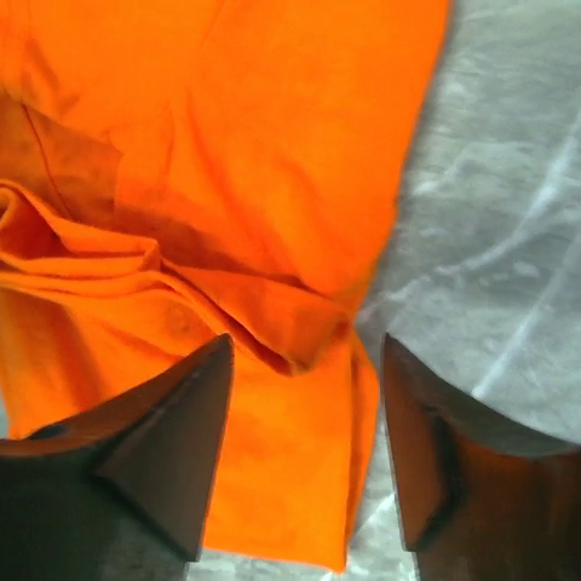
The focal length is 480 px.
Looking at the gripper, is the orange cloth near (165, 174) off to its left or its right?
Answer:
Left
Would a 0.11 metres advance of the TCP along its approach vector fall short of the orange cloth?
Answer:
No
